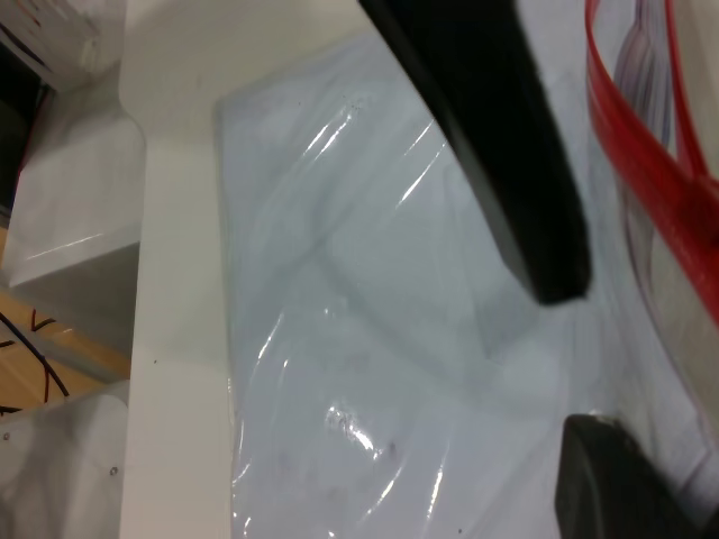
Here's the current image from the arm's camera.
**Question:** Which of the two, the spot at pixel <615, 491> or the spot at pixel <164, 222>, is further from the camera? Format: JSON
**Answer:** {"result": "spot at pixel <164, 222>"}

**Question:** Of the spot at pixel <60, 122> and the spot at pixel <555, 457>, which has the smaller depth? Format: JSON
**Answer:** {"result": "spot at pixel <555, 457>"}

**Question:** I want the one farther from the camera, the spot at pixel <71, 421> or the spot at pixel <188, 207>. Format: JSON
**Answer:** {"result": "spot at pixel <71, 421>"}

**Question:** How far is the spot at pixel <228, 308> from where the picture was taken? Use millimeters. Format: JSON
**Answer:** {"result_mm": 306}

